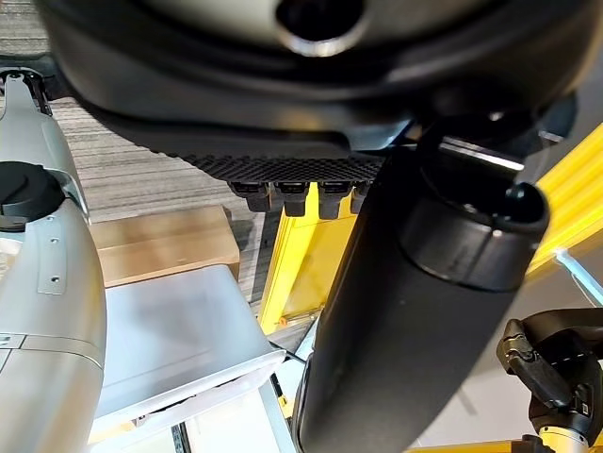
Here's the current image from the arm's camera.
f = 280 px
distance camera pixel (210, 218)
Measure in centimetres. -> 85.9 centimetres
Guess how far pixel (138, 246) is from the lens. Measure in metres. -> 0.756 metres
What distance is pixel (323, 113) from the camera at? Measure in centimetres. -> 5.5 centimetres
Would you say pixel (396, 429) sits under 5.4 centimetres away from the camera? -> No
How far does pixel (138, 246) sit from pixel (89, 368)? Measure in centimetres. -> 60.4 centimetres
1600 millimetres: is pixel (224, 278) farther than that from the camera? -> No
